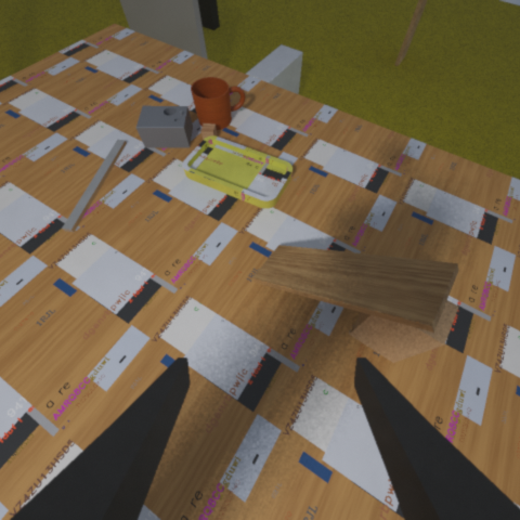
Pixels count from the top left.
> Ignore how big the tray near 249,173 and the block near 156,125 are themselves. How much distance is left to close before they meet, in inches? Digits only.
1.1
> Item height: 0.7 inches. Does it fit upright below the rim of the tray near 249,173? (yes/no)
no
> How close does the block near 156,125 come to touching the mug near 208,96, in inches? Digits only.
0.6
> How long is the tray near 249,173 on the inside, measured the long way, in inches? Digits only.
6.6
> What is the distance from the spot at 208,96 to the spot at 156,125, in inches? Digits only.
5.5
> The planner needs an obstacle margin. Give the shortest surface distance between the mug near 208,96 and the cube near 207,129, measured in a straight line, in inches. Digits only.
0.4
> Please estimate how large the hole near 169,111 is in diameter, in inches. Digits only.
0.9
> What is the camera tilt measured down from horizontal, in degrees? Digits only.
62
